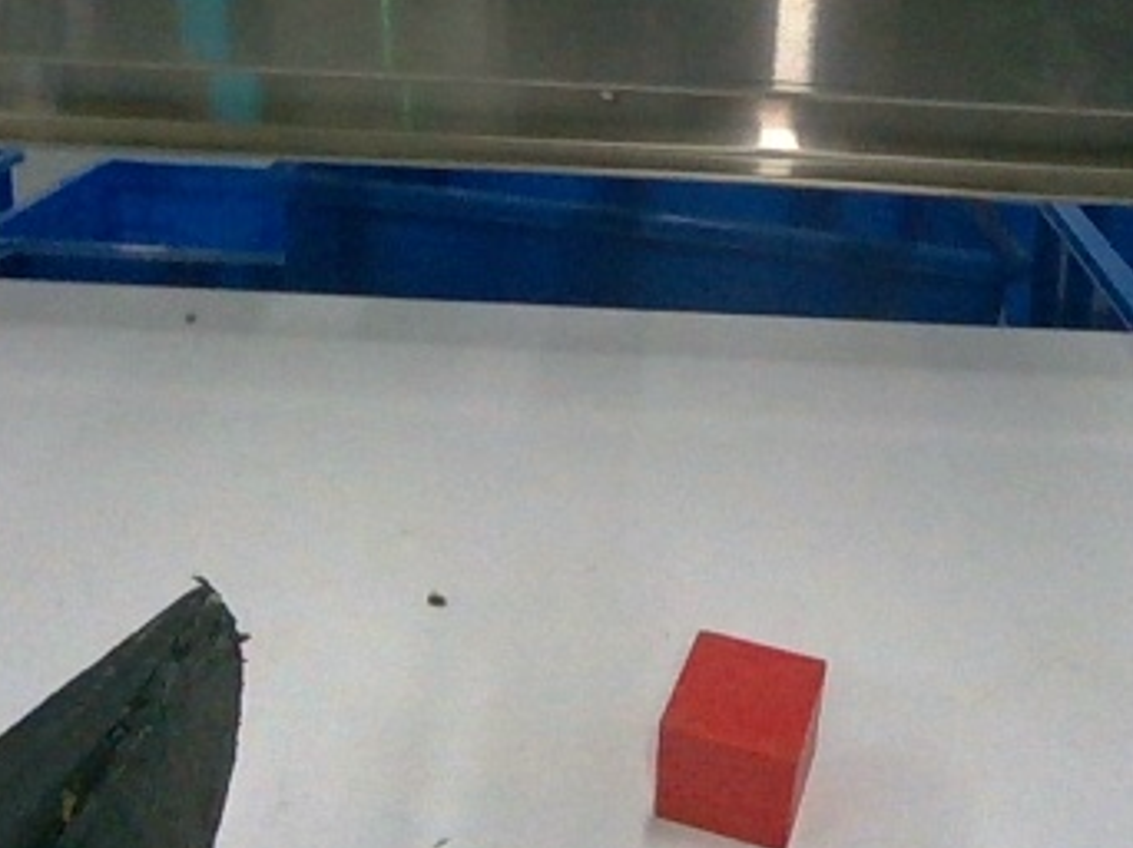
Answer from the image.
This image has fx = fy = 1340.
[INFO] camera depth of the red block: 13 inches
